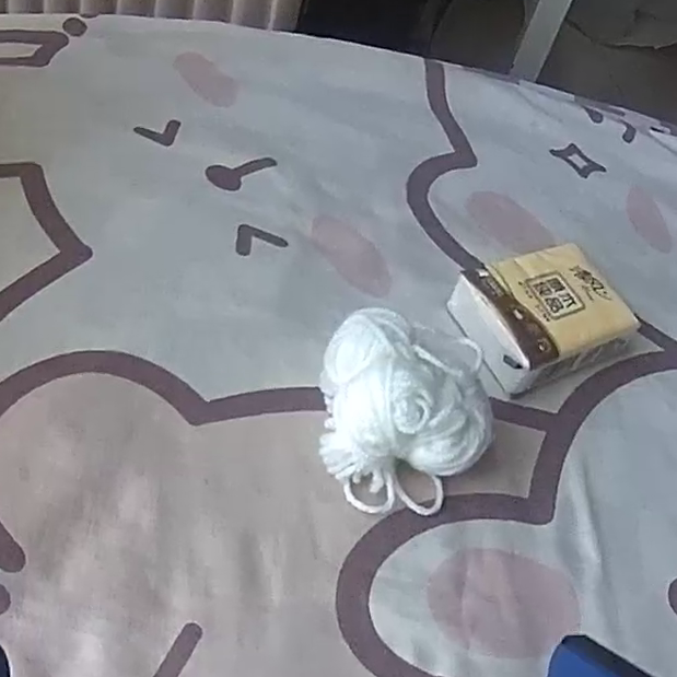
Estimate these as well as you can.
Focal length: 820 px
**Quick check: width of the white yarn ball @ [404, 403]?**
6 cm

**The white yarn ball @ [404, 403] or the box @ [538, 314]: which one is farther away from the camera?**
the box

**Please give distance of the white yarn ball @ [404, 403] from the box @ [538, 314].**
10 cm

